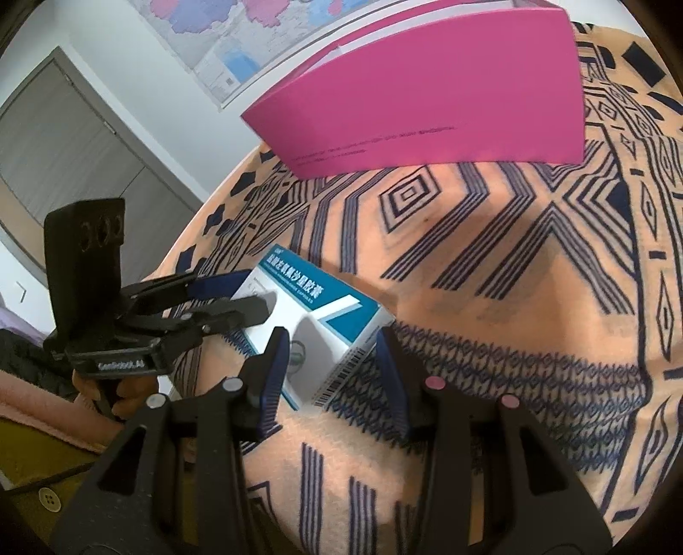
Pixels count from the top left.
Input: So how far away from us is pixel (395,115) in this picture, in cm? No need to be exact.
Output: Approx. 16 cm
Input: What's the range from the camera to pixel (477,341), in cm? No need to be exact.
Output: Approx. 10 cm
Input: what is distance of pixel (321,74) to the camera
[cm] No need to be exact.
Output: Approx. 15 cm
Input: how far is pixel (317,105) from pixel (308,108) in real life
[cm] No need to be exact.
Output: Approx. 1 cm
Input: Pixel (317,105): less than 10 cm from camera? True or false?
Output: False
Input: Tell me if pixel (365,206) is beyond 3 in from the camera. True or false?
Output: True
